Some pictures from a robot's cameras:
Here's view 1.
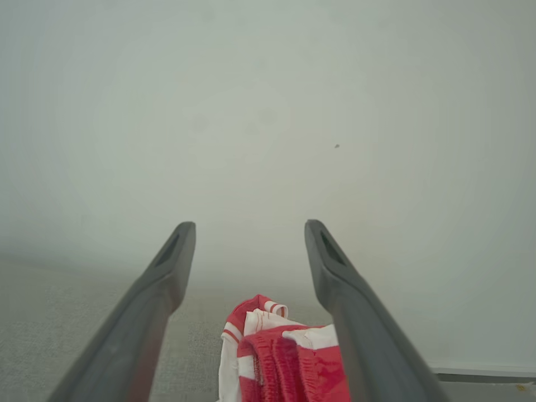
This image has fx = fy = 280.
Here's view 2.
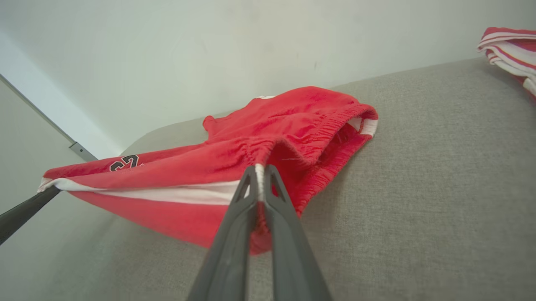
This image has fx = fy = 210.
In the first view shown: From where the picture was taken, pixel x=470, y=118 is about 16.6 inches away.
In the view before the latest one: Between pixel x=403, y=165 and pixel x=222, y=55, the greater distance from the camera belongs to pixel x=403, y=165.
